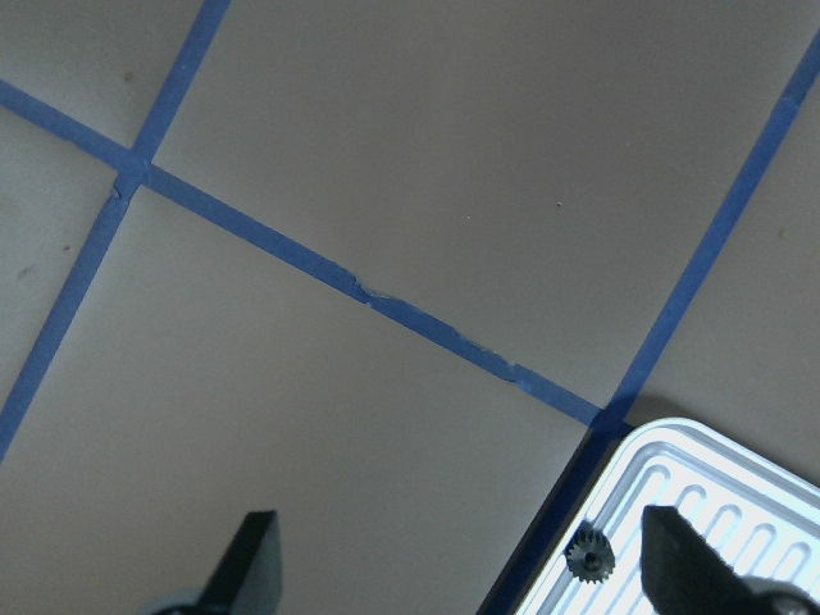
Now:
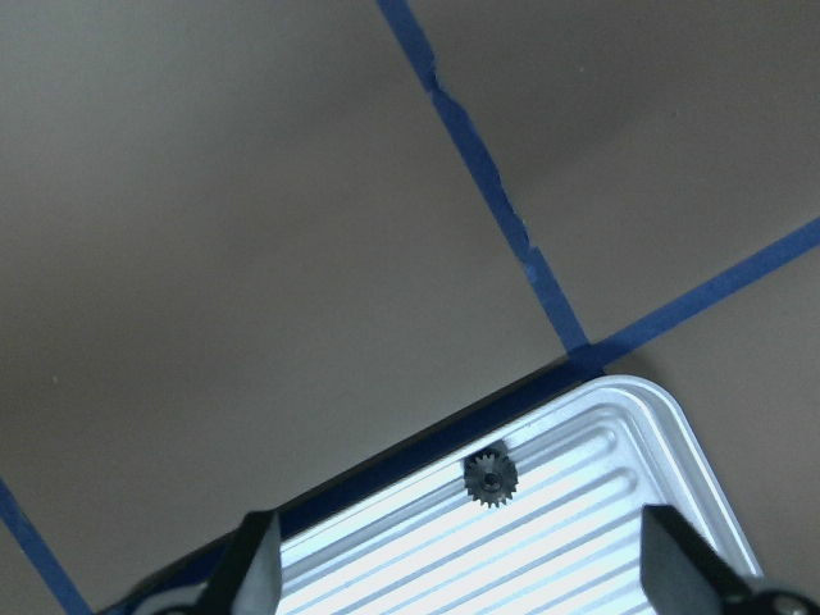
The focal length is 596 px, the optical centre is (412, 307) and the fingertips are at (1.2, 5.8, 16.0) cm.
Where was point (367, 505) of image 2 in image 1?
out of view
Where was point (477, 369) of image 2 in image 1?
[529, 478]
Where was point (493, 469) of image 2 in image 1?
[588, 551]
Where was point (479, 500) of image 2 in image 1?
[591, 581]
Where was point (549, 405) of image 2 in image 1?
[602, 474]
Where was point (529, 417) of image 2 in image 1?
[594, 490]
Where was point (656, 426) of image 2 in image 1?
[692, 439]
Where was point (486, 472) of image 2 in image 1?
[583, 554]
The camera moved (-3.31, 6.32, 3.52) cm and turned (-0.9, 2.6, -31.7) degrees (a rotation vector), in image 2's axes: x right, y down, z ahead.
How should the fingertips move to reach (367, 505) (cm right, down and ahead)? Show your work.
Match in image 1: out of view, so can't triangulate
Depth ≈ 24.3 cm
Right of the camera = (x - centre x) * depth / focal length = (367 - 412) * 24.3 / 596 = -1.8 cm
Down from the camera = (y - centre y) * depth / focal length = (505 - 307) * 24.3 / 596 = 8.1 cm
From the fingertips = (right, down, depth) - fingertips = (-1.8, 8.1, 24.3) - (1.2, 5.8, 16.0) = (-3.0, 2.3, 8.3) cm
Between the fingers? no
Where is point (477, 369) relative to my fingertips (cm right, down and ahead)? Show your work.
Match in image 1: (529, 478)
Lens distortion: small
Corrected for the turn = (529, 478) rotated by (0.9, -2.6, 31.7) degrees = (399, 496)
Shift in y = 496 - 369 = 127 px
Pixels from centre = 496 - 307 = 189 px
Depth = (focal length * move down - pixels from centre * move ahead) / shift = (596 * 6.32 - 189 * 3.52) / 127 = (3766.72 - 665.28) / 127 = 3101.44 / 127 = 24.4 cm
Right of the camera = (x - centre x) * depth / focal length = (477 - 412) * 24.4 / 596 = 2.7 cm
Down from the camera = (y - centre y) * depth / focal length = (369 - 307) * 24.4 / 596 = 2.5 cm
From the fingertips = (right, down, depth) - fingertips = (2.7, 2.5, 24.4) - (1.2, 5.8, 16.0) = (1.5, -3.3, 8.4) cm
Between the fingers? no
